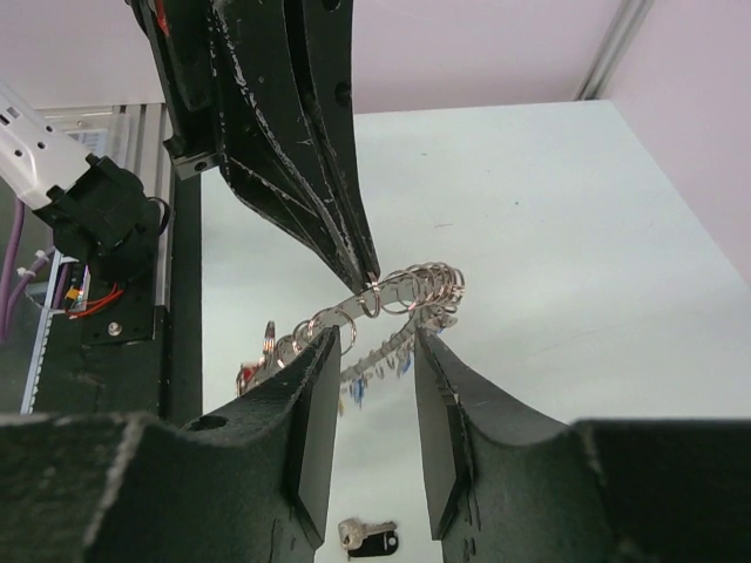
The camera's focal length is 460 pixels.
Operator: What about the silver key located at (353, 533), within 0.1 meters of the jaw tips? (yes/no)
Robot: No
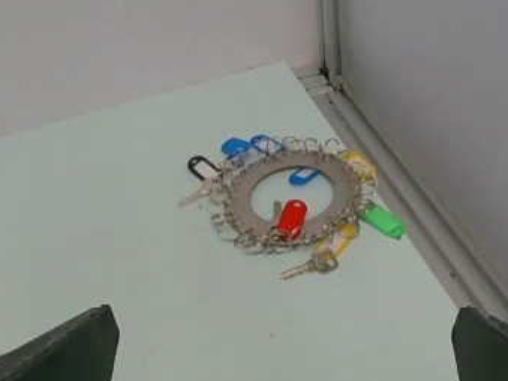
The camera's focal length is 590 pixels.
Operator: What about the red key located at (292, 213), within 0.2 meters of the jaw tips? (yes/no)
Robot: No
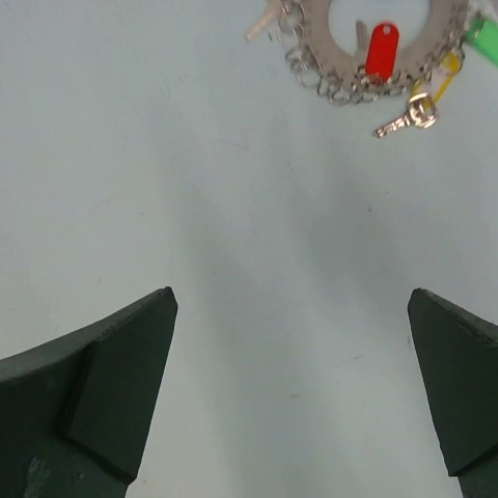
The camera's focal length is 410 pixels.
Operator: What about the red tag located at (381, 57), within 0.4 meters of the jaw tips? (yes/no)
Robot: Yes
